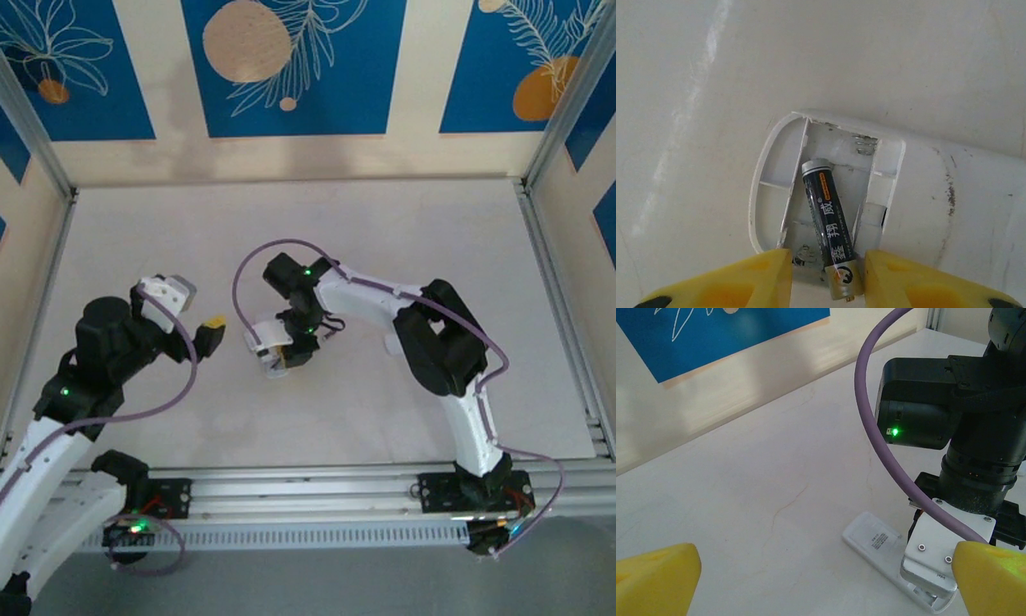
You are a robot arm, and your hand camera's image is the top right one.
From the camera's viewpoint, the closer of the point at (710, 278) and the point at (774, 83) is the point at (710, 278).
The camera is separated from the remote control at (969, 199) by 9.2cm.
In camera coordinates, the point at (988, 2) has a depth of 10.3cm.
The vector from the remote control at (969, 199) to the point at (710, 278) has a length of 7.4cm.
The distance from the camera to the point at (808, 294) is 11.6cm.
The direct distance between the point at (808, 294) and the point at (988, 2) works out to 12.0cm.
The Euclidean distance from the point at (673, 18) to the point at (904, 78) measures 8.4cm.
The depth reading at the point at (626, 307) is 12.0cm.
